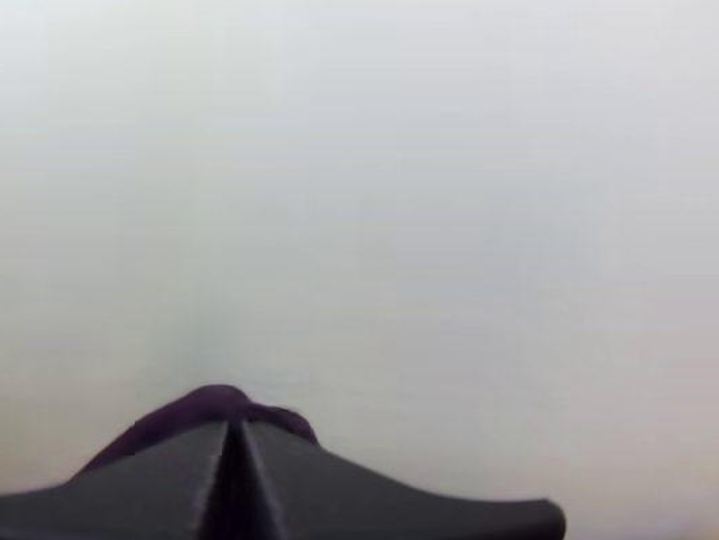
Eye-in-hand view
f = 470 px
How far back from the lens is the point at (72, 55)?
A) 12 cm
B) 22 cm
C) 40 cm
C) 40 cm
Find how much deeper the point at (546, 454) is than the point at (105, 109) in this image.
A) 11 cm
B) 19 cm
B) 19 cm
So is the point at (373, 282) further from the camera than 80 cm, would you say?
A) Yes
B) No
B) No
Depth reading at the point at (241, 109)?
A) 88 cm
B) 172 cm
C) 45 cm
C) 45 cm
